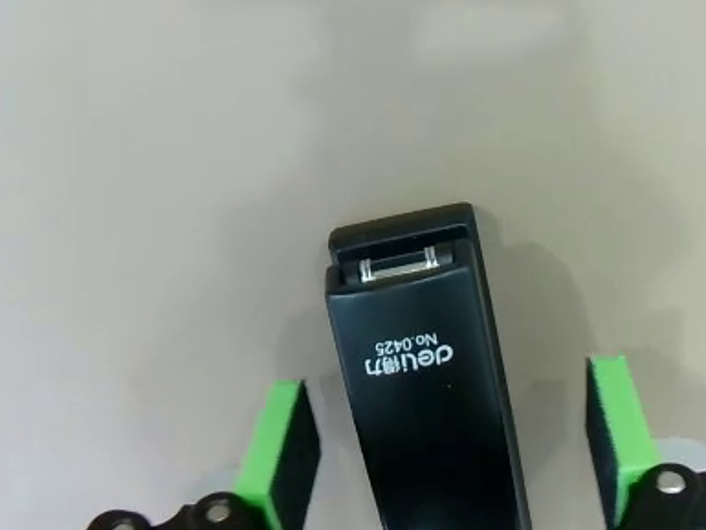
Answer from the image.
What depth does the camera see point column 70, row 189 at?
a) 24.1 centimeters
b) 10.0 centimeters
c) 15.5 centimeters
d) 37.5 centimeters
c
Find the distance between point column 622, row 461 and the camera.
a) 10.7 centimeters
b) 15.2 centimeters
a
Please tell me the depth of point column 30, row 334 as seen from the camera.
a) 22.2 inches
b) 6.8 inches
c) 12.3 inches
b
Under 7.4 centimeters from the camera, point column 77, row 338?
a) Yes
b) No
b
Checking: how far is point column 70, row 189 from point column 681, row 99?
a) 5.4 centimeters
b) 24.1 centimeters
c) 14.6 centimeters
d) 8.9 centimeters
c
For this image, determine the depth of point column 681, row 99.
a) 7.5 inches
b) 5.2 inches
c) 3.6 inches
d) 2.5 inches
b
